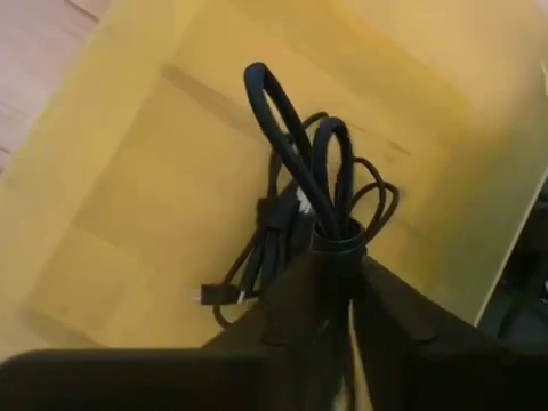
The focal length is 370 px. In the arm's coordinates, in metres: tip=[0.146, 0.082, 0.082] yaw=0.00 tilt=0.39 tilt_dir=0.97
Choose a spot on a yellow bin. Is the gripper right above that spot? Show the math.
Yellow bin: pixel (142, 182)
Going straight down, the gripper lands at: (284, 240)
Error right in the picture ≈ -0.070 m
Error up in the picture ≈ 0.029 m
Picture right, in the arm's axes = (cos(yaw), sin(yaw)) = (cos(0.00), sin(0.00)) = (1.000, 0.000)
Picture up, in the arm's axes = (-sin(yaw), cos(yaw)) = (0.000, 1.000)
Move = error right × picture right + error up × picture up = -0.070 × (1.000, 0.000) + 0.029 × (0.000, 1.000) = (-0.070, 0.029) m
New position = tip + move = (0.146, 0.082) + (-0.070, 0.029) = (0.076, 0.111) m
Length of the move = √((-0.070)² + 0.029²) = 0.076 m
Lined up (within 0.02 m)? 0.076 ≥ 0.02, so no
